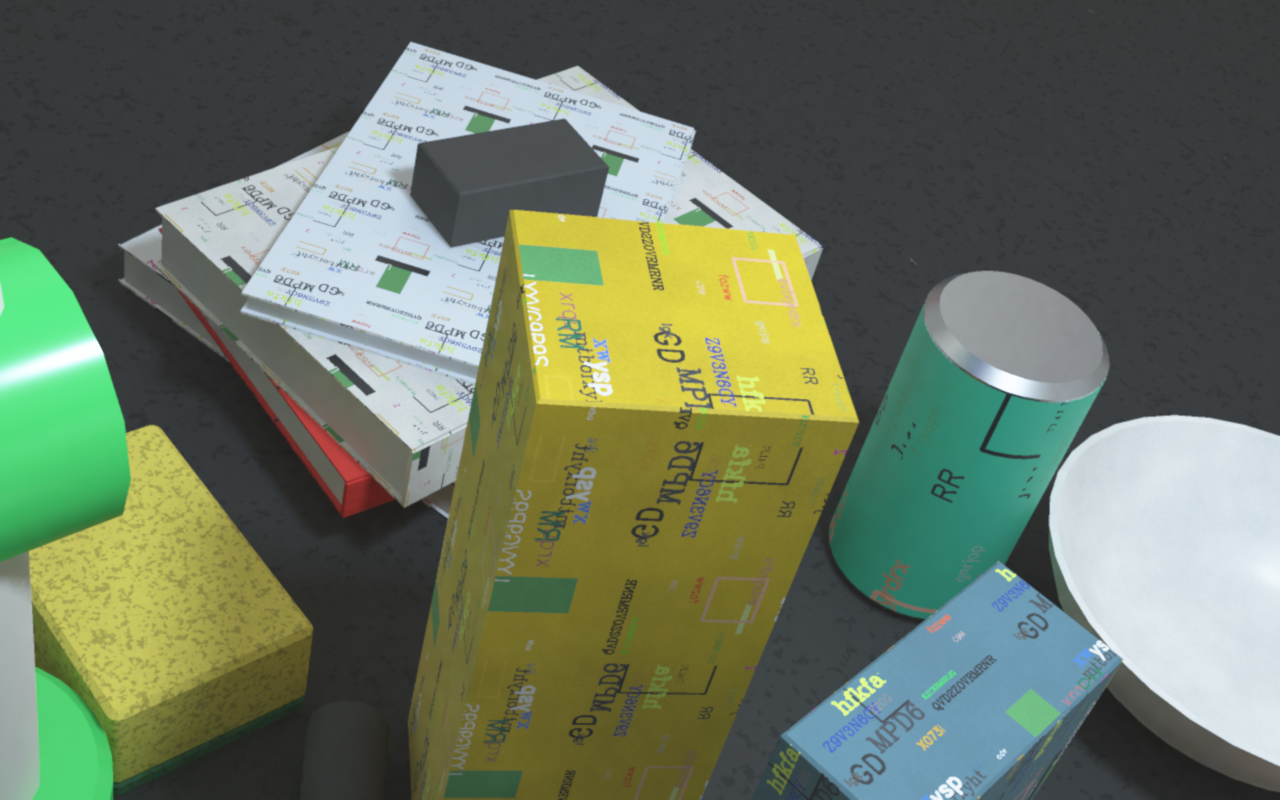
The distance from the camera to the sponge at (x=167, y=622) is 49.2cm.
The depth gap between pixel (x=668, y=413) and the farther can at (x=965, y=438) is 19.7cm.
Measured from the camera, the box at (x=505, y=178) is 59.7cm away.
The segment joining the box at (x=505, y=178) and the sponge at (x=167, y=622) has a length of 20.4cm.
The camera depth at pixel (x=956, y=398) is 54.6cm.
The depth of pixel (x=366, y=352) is 56.4cm.
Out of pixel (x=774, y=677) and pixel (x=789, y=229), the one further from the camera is pixel (x=789, y=229).
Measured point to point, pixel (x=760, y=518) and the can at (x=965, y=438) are 18.8cm apart.
